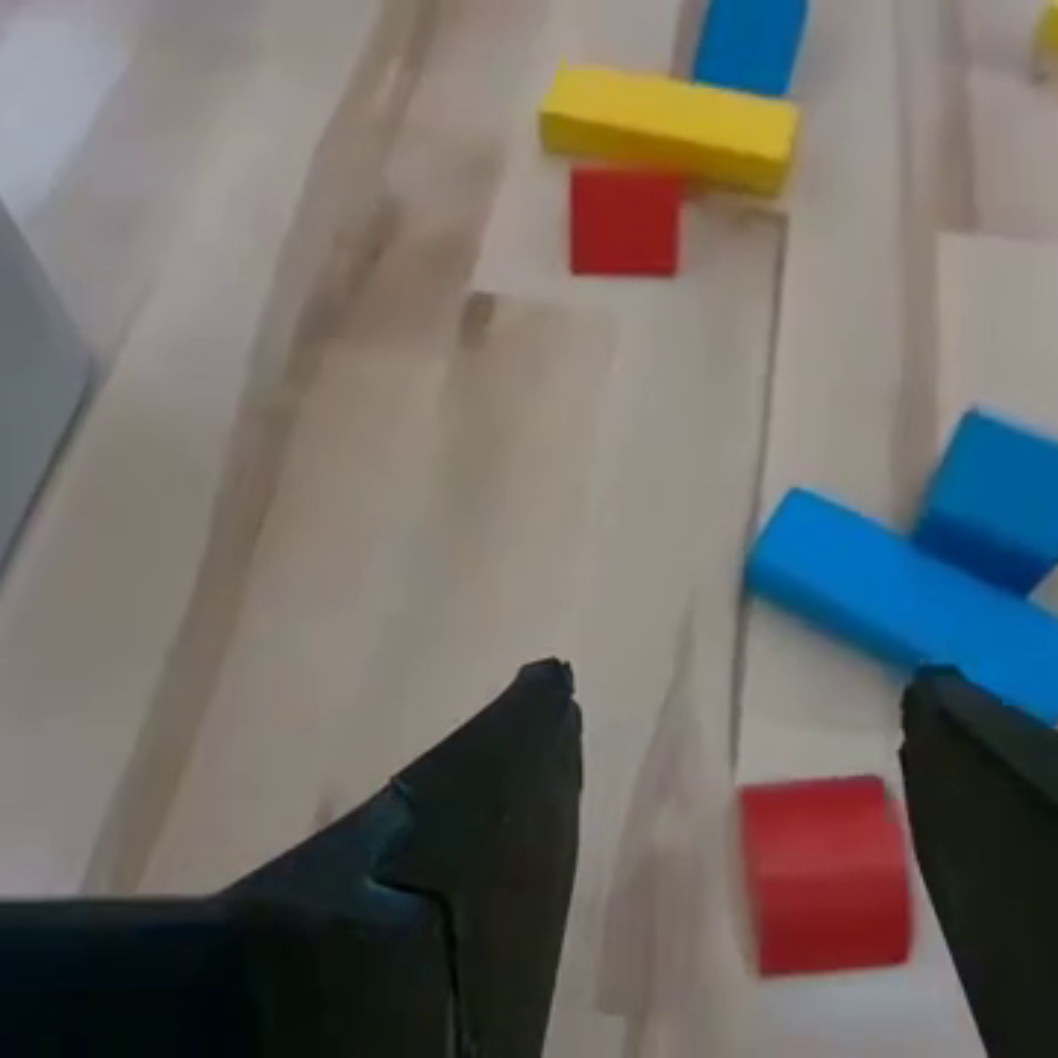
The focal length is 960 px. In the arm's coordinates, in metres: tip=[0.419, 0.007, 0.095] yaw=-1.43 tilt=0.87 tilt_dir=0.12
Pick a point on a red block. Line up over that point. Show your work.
Red block: pixel (821, 827)
Spot straight below the gripper: (696, 872)
Offset right in the picture ~ 0.024 m
Offset up in the picture ~ 0.005 m
Picture right, in the arm's axes = (cos(yaw), sin(yaw)) = (cos(-1.43), sin(-1.43)) = (0.140, -0.990)
Picture up, in the arm's axes = (-sin(yaw), cos(yaw)) = (0.990, 0.140)
Move = offset right * picture right + offset up * picture up = 0.024 * (0.140, -0.990) + 0.005 * (0.990, 0.140) = (0.008, -0.023) m
Goal = tip + move = (0.419, 0.007) + (0.008, -0.023) = (0.427, -0.016) m
Length of the move = sqrt(0.008**2 + (-0.023)**2) = 0.024 m
Lined up to begin with (within 0.02 m)? 0.024 >= 0.02, so no
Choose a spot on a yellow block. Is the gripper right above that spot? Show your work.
Yellow block: pixel (639, 119)
Spot straight below the gripper: (696, 872)
Offset right in the picture ~ -0.014 m
Offset up in the picture ~ 0.206 m
Picture right, in the arm's axes = (cos(yaw), sin(yaw)) = (cos(-1.43), sin(-1.43)) = (0.140, -0.990)
Picture up, in the arm's axes = (-sin(yaw), cos(yaw)) = (0.990, 0.140)
Move = offset right * picture right + offset up * picture up = -0.014 * (0.140, -0.990) + 0.206 * (0.990, 0.140) = (0.202, 0.043) m
Goal = tip + move = (0.419, 0.007) + (0.202, 0.043) = (0.621, 0.050) m
Length of the move = sqrt(0.202**2 + 0.043**2) = 0.207 m
Lined up (within 0.02 m)? 0.207 >= 0.02, so no
